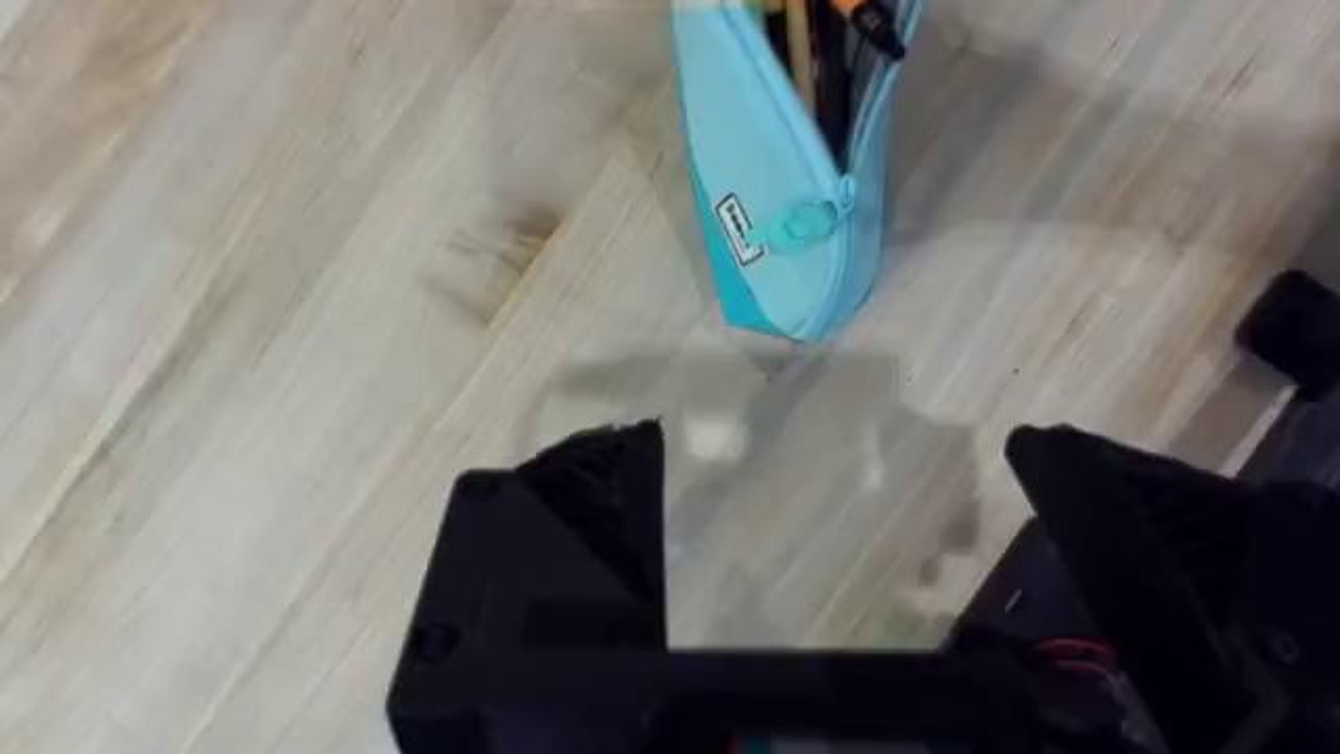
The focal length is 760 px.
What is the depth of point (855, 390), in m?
0.397
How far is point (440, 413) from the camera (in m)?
0.407
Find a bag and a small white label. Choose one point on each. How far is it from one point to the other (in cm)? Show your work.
Bag: at (788, 202), depth ≈ 32.8 cm
Small white label: at (733, 218), depth ≈ 35.7 cm
Offset in the image plane ≈ 2.1 cm
Depth offset = 35.7 - 32.8 = 2.9 cm
Total distance = √(offset in the image plane² + depth offset²) = √(2.1² + 2.9²) = 3.6 cm
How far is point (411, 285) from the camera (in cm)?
41.0
